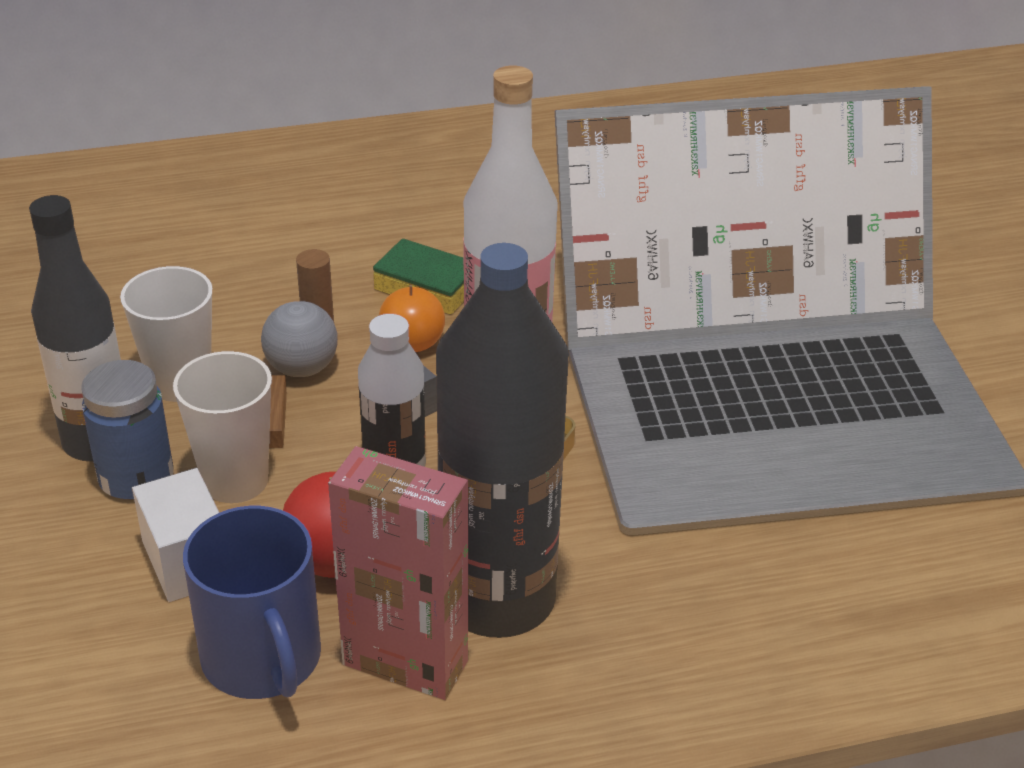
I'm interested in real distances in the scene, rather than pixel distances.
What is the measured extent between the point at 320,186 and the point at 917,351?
0.63 m

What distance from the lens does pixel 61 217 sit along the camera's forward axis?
1134mm

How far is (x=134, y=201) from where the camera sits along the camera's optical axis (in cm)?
156.6

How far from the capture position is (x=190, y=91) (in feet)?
10.44

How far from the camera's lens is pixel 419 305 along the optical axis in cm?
135.1

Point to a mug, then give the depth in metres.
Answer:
(259, 621), 1.028 metres

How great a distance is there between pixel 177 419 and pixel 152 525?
0.20m

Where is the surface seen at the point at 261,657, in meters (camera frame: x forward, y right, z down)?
(1.051, -0.172, 0.188)

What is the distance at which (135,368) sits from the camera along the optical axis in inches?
47.07

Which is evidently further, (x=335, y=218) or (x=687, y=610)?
(x=335, y=218)

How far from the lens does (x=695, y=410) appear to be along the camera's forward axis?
1309 mm

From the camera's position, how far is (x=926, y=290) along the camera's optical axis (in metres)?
1.41

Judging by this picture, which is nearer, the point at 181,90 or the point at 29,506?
the point at 29,506

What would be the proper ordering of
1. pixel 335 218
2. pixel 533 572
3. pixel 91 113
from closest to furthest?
pixel 533 572 < pixel 335 218 < pixel 91 113

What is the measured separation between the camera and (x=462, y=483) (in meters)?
0.99

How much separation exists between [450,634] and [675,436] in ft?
1.05

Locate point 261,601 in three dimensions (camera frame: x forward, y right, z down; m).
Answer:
(1.017, -0.167, 0.145)

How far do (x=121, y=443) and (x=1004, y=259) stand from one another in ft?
2.86

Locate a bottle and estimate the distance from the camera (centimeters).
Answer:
[392,393], 118.9 centimeters
